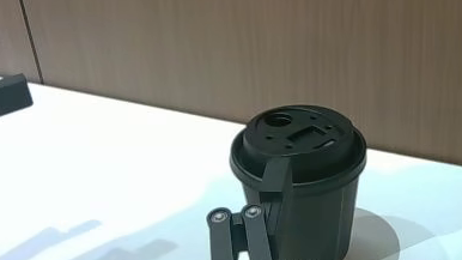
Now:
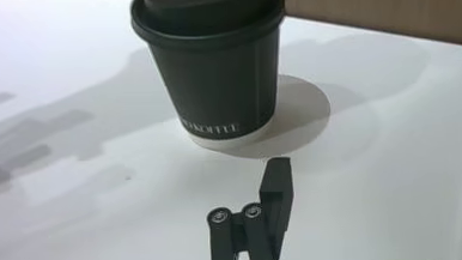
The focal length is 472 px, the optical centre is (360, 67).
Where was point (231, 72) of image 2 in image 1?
[319, 214]
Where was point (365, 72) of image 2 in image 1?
[428, 205]
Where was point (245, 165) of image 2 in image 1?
out of view
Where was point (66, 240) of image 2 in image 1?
out of view
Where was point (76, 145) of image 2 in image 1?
out of view
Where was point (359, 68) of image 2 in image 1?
[422, 201]
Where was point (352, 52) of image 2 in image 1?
[413, 183]
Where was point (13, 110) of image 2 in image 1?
[102, 239]
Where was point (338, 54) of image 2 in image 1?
[400, 185]
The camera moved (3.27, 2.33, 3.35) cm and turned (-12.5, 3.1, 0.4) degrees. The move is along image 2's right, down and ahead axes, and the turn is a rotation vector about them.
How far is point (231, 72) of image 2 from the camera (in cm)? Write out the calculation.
Match in image 1: (319, 214)
Lens distortion: small
Corrected for the turn = (319, 214) rotated by (12.5, -3.1, -0.4) degrees = (296, 107)
Parallax in x = 296 - 231 = 65 px
Pixels from centre = 296 - 360 = -64 px
Depth = (focal length * move right - pixels from centre * move ahead) / parallax = (472 * 3.27 - (-64) * 3.35) / 65 = (1543.44 - (-214.4)) / 65 = 1757.84 / 65 = 27.0 cm
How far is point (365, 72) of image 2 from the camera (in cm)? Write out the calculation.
Match in image 1: (428, 205)
Lens distortion: small
Corrected for the turn = (428, 205) rotated by (12.5, -3.1, -0.4) degrees = (401, 97)
Parallax in x = 401 - 365 = 36 px
Pixels from centre = 401 - 360 = 41 px
Depth = (focal length * move right - pixels from centre * move ahead) / parallax = (472 * 3.27 - 41 * 3.35) / 36 = (1543.44 - 137.35) / 36 = 1406.09 / 36 = 39.1 cm
